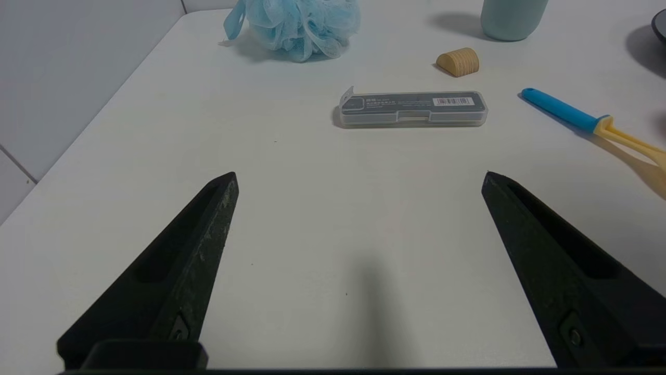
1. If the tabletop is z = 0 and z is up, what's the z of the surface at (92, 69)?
Its height is 1.4 inches.
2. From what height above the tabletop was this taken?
It's 7.0 inches up.
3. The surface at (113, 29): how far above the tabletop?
Its height is 1.9 inches.
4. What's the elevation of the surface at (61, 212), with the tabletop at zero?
It's 0.0 inches up.
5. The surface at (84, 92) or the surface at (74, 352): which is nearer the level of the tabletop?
It's the surface at (84, 92).
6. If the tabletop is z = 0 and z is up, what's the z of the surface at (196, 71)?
Its height is 0.0 inches.
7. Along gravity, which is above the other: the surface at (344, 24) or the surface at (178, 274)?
The surface at (178, 274) is higher.
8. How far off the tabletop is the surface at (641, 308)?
Its height is 4.3 inches.
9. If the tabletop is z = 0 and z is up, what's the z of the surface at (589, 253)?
Its height is 4.1 inches.
